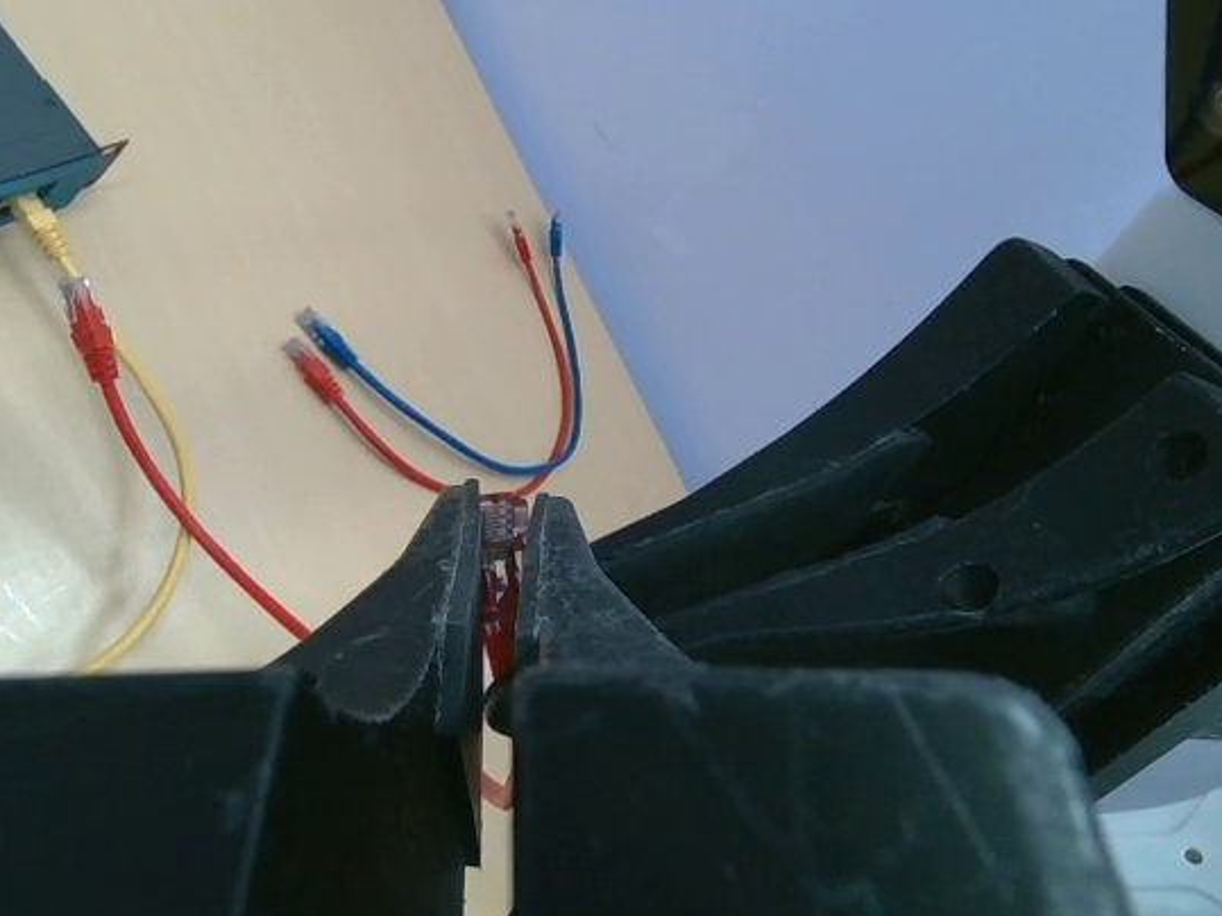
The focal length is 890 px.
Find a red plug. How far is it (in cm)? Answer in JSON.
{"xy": [94, 341], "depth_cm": 40.8}
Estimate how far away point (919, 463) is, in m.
0.156
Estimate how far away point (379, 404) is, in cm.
56.2
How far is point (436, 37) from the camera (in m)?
0.794
